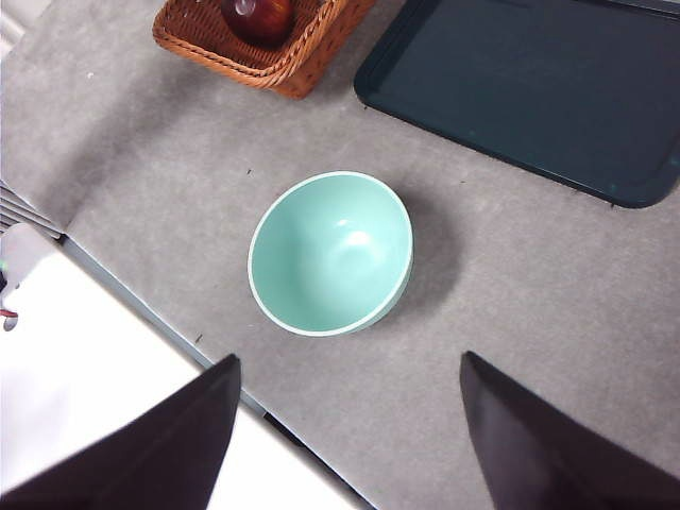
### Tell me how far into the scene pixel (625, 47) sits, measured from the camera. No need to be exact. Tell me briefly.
About 14 in.

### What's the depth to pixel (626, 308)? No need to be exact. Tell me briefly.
I'd say 12 in.

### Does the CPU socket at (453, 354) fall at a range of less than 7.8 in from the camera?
I can't tell, because I don't see any CPU socket.

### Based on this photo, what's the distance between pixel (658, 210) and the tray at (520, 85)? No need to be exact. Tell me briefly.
It comes to 5 in.

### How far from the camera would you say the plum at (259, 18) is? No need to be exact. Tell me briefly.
Depth: 17 in.

